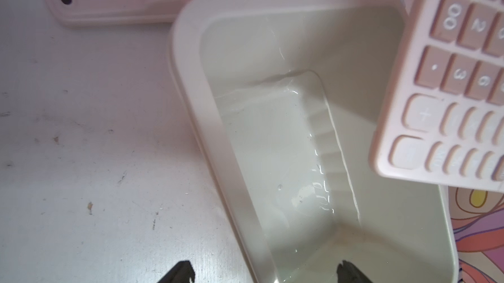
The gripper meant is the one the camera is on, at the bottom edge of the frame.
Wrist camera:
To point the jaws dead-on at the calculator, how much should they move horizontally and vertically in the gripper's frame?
right by 11.1 cm, up by 5.2 cm

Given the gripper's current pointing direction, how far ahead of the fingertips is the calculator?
around 4.4 cm

